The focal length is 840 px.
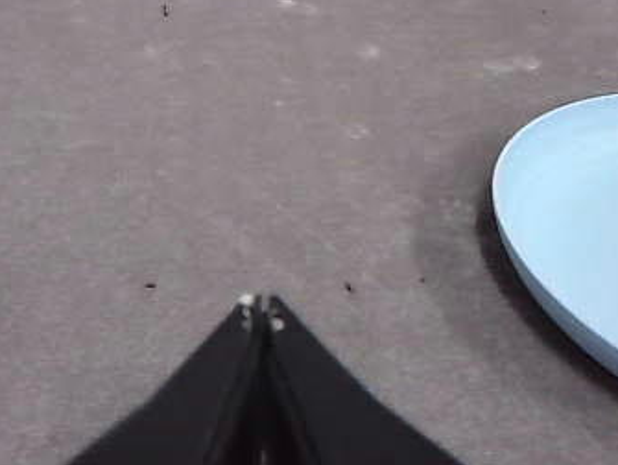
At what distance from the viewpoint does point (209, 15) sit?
1.641 feet

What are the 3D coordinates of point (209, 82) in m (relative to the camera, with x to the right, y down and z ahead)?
(-0.052, -0.079, 0.433)

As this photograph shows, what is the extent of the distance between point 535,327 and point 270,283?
0.313ft

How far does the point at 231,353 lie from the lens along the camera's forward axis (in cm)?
11.0

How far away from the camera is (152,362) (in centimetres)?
27.9

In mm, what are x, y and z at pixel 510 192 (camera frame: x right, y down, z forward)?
(79, -16, 335)

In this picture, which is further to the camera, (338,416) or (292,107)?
(292,107)

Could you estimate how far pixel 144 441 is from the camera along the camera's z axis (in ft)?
0.289

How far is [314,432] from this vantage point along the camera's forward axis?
9.1cm

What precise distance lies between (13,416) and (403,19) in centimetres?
34.6

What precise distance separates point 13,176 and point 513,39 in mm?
299

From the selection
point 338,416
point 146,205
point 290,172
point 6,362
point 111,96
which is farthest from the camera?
point 111,96

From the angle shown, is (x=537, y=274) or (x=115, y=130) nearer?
(x=537, y=274)

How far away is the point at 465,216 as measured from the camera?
1.160 feet

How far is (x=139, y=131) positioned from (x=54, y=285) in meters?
0.109

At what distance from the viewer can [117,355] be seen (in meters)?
0.281

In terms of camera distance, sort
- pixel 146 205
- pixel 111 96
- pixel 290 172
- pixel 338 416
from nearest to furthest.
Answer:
pixel 338 416 < pixel 146 205 < pixel 290 172 < pixel 111 96

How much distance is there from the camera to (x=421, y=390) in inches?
10.99

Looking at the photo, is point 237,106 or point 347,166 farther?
point 237,106

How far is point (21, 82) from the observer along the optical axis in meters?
0.423

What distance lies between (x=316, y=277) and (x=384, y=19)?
24.5 cm

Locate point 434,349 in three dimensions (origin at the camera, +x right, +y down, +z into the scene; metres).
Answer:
(0.042, 0.040, 0.294)
